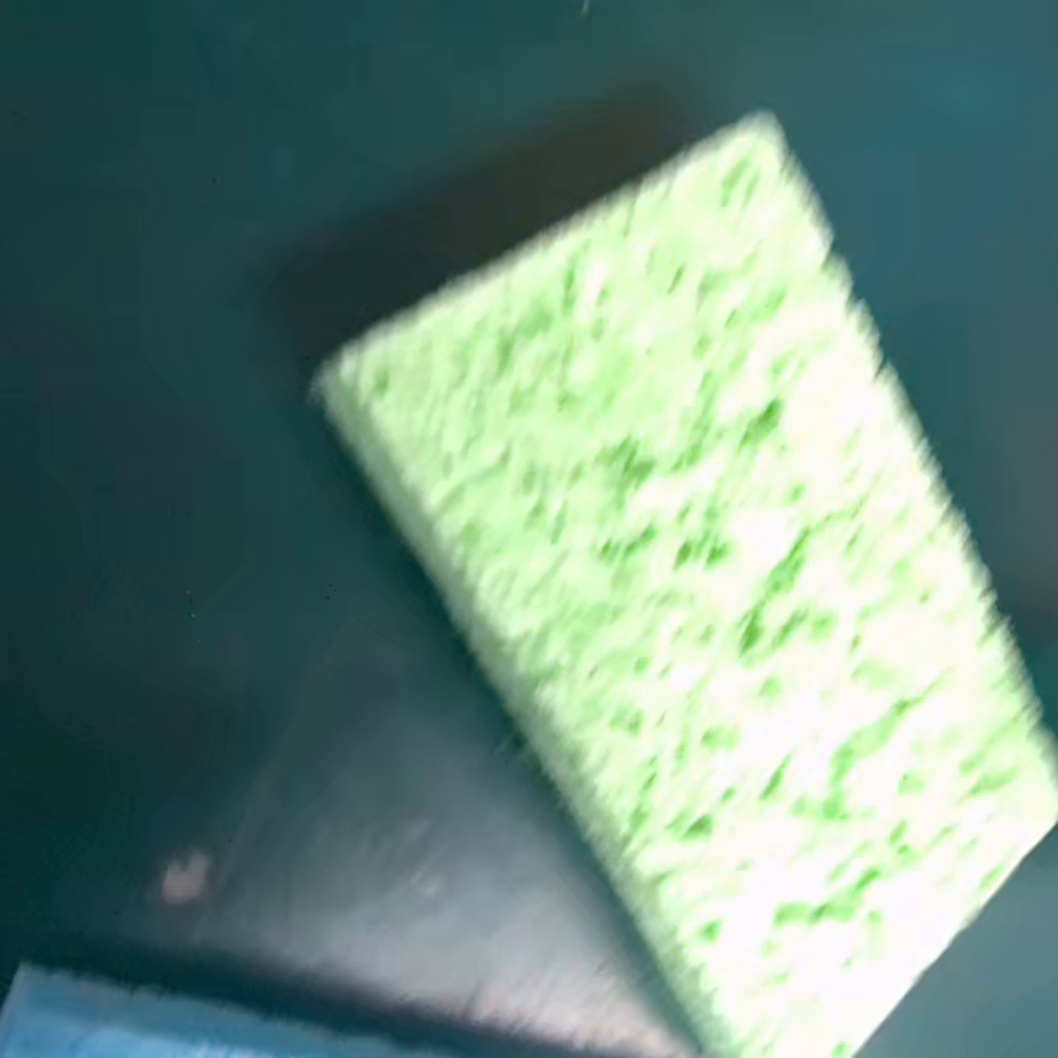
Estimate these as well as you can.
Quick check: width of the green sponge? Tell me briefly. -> It measures about 69 millimetres.
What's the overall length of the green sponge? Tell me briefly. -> 113 millimetres end to end.
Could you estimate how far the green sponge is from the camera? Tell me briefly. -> The green sponge sits about 138 millimetres away.
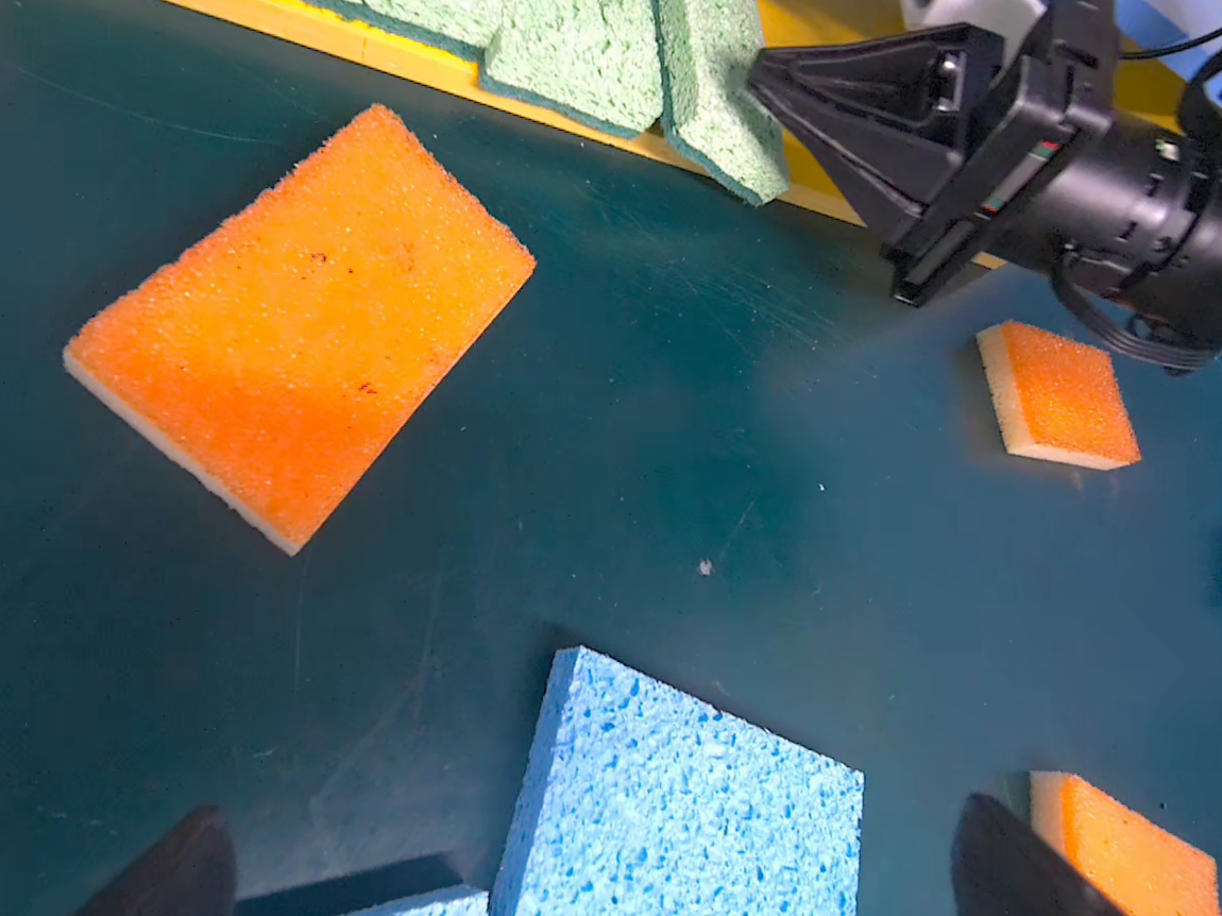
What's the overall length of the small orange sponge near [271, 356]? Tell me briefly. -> 109 millimetres end to end.
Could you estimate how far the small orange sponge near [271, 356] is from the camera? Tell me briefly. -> The small orange sponge near [271, 356] sits about 181 millimetres away.
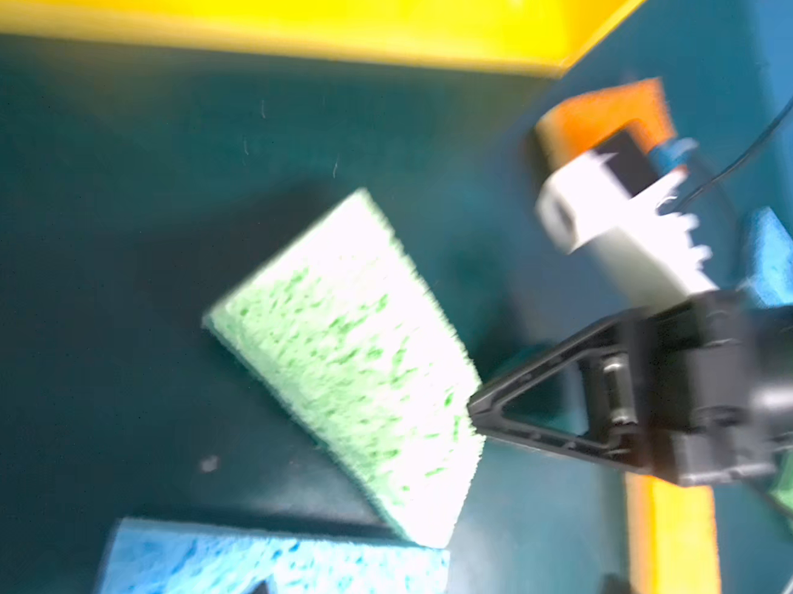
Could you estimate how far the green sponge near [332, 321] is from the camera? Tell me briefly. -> The green sponge near [332, 321] sits about 149 millimetres away.
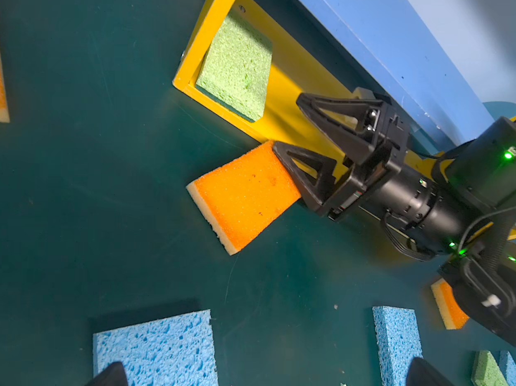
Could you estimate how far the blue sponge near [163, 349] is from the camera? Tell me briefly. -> The blue sponge near [163, 349] sits about 184 millimetres away.
